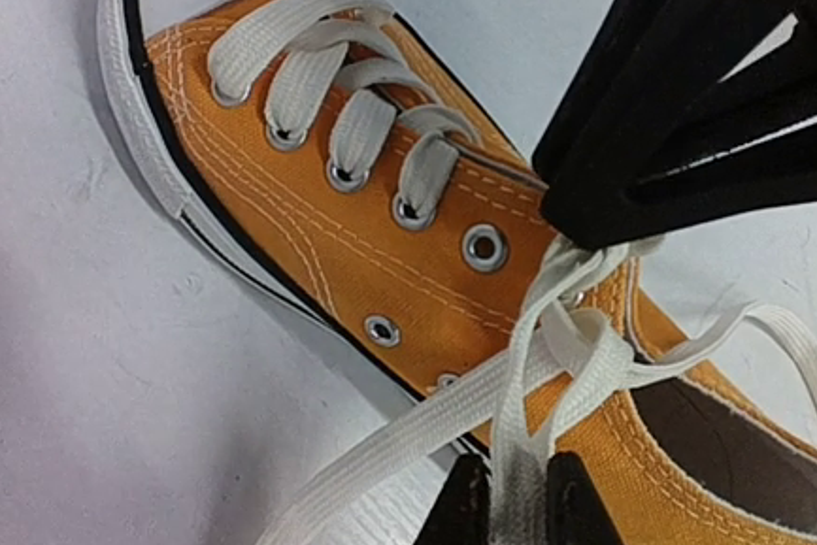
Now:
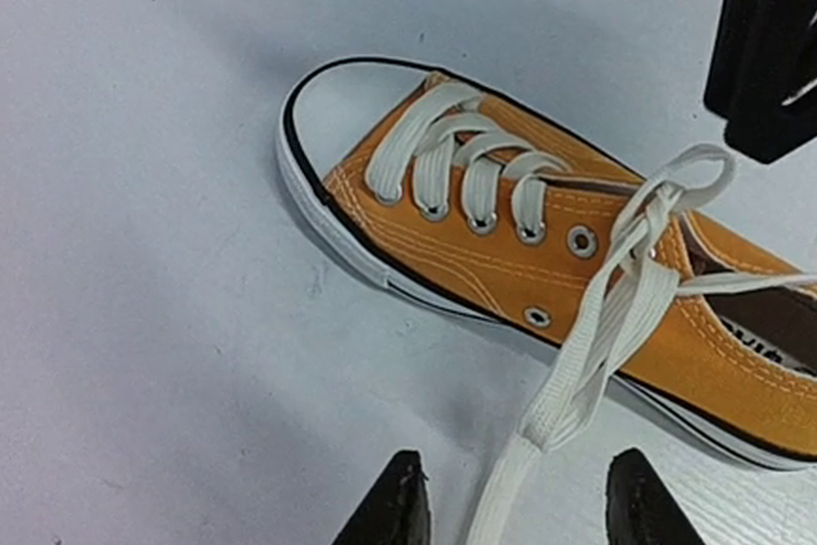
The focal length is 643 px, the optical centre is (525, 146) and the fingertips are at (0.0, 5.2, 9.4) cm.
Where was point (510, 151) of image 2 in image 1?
[412, 95]
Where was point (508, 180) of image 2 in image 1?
[405, 130]
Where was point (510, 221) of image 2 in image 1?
[389, 187]
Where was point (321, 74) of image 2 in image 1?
out of view
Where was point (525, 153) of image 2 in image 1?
[431, 104]
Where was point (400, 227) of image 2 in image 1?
[230, 141]
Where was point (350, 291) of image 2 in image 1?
[127, 209]
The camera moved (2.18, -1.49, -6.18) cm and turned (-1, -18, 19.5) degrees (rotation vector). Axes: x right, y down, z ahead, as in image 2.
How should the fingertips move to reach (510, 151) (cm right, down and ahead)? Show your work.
Match in image 1: (412, 95)
Lens distortion: small
With the camera's turn undone = (412, 95) rotated by (1, 18, -19.5) degrees = (599, 91)
Disparity in x = 599 - 510 = 89 px
Pixels from centre = 599 - 525 = 74 px
Depth = (focal length * move right - pixels from centre * move ahead) / disparity = (643 * 2.18 - 74 * (-6.18)) / 89 = (1401.74 - (-457.32)) / 89 = 1859.06 / 89 = 20.9 cm
Right of the camera = (x - centre x) * depth / focal length = (510 - 525) * 20.9 / 643 = -0.5 cm
Down from the camera = (y - centre y) * depth / focal length = (151 - 146) * 20.9 / 643 = 0.2 cm
From the fingertips = (right, down, depth) - fingertips = (-0.5, 0.2, 20.9) - (0.0, 5.2, 9.4) = (-0.5, -5.0, 11.5) cm
Is that point where the fingertips would close? no
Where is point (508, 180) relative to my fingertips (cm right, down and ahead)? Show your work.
Match in image 1: (405, 130)
Lens distortion: small
With the camera's turn undone = (405, 130) rotated by (1, 18, -19.5) degrees = (605, 126)
Disparity in x = 605 - 508 = 97 px
Pixels from centre = 605 - 525 = 80 px
Depth = (focal length * move right - pixels from centre * move ahead) / disparity = (643 * 2.18 - 80 * (-6.18)) / 97 = (1401.74 - (-494.4)) / 97 = 1896.14 / 97 = 19.5 cm
Right of the camera = (x - centre x) * depth / focal length = (508 - 525) * 19.5 / 643 = -0.5 cm
Down from the camera = (y - centre y) * depth / focal length = (180 - 146) * 19.5 / 643 = 1.0 cm
From the fingertips = (right, down, depth) - fingertips = (-0.5, 1.0, 19.5) - (0.0, 5.2, 9.4) = (-0.5, -4.2, 10.1) cm
Is that point where the fingertips would close? no
